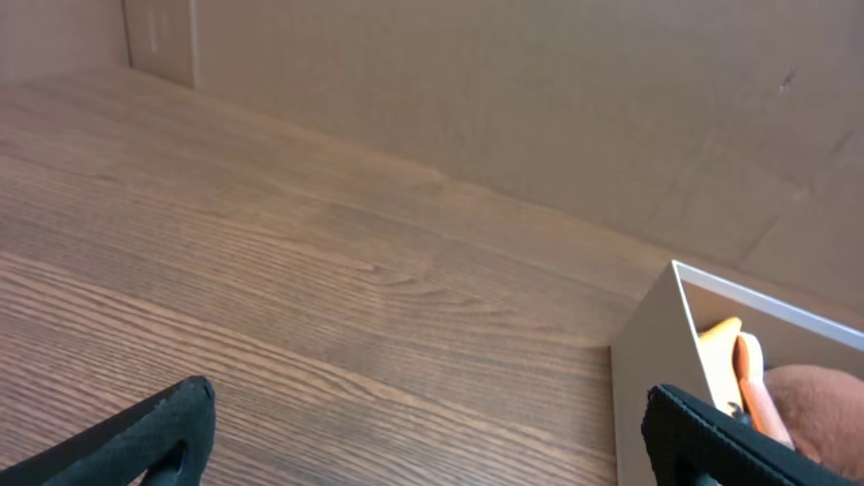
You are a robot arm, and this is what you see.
**Question:** Does the brown plush appear on the left or right relative to the tool tip?
**Answer:** right

**Question:** How far past the fingertips, in the pointing direction, is the brown plush?
**Answer:** about 15.6cm

